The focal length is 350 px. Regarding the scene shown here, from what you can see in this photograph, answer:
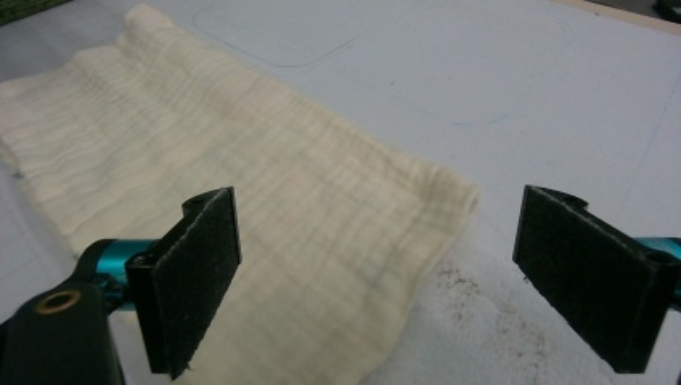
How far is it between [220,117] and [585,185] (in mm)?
209

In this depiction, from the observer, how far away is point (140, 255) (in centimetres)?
6.6

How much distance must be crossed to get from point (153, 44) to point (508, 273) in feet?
0.88

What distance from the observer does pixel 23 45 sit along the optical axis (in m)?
0.29

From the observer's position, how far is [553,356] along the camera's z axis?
5.03 inches

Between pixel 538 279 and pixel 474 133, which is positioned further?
pixel 474 133

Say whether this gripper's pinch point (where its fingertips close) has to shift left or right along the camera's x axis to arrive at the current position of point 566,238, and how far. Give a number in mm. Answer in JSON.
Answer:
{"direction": "right", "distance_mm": 43}

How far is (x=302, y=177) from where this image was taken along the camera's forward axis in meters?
0.19

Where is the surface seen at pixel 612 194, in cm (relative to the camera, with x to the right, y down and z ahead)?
(13.6, 0.1, 17.3)

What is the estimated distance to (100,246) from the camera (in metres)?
0.07

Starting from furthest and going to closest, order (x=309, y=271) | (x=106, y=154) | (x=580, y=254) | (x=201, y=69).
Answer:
(x=201, y=69), (x=106, y=154), (x=309, y=271), (x=580, y=254)

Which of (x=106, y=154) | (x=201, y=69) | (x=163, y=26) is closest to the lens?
(x=106, y=154)

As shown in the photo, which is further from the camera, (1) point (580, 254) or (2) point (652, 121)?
(2) point (652, 121)

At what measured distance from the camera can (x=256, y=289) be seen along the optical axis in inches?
5.81

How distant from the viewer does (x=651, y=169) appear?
0.18 m

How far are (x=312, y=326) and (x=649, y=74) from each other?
0.28 meters

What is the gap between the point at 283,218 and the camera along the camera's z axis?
0.557ft

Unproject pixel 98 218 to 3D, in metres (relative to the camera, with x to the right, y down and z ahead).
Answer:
(-0.121, 0.014, 0.173)

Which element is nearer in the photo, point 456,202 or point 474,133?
point 456,202

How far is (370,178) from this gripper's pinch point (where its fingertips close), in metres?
0.07

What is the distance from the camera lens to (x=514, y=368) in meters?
0.13

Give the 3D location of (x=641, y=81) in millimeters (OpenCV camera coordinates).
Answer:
(201, -74, 231)

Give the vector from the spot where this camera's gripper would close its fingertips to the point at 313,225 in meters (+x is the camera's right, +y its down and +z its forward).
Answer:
(-0.021, 0.009, 0.055)

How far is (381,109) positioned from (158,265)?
18.0 cm

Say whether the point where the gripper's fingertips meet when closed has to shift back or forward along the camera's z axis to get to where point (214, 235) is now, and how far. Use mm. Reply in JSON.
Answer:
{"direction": "back", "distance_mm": 25}

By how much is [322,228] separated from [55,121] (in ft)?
0.64

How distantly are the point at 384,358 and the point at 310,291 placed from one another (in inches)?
1.54
